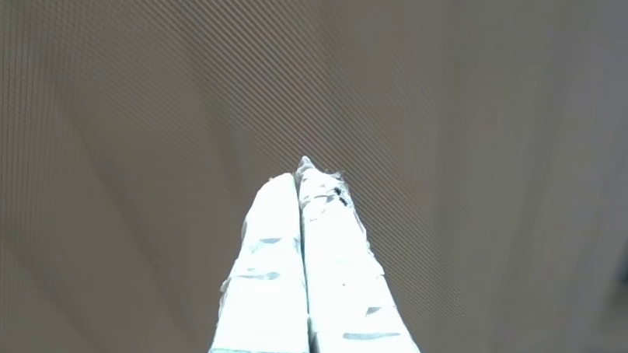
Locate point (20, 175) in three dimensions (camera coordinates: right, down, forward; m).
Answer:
(-0.204, -0.001, 0.328)

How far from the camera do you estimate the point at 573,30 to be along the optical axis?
0.847 ft

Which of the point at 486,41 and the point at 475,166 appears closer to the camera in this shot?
the point at 486,41

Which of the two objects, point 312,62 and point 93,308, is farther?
point 93,308

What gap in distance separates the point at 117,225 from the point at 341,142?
178mm

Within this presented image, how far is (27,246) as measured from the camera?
1.241 ft

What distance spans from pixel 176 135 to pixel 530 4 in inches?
7.83

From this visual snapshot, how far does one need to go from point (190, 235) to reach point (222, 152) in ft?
0.275

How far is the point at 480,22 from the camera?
255mm

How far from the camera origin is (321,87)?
0.918 ft

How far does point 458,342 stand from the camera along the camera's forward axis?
16.82 inches

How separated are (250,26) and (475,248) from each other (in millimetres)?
212

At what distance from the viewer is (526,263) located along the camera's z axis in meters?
0.360

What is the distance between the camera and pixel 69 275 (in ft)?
1.312

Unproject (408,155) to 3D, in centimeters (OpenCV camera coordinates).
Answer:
(5.5, -1.2, 30.6)

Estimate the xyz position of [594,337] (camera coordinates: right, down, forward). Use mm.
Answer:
(230, 133, 429)

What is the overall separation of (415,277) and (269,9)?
22.2 centimetres

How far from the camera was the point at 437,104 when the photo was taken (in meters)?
0.284

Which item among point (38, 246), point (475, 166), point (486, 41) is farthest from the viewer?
point (38, 246)

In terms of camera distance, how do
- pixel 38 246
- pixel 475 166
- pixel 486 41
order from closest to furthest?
1. pixel 486 41
2. pixel 475 166
3. pixel 38 246

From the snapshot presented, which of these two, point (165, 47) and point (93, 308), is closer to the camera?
point (165, 47)

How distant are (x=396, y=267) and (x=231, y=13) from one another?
214 mm

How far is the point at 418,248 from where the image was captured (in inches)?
14.01
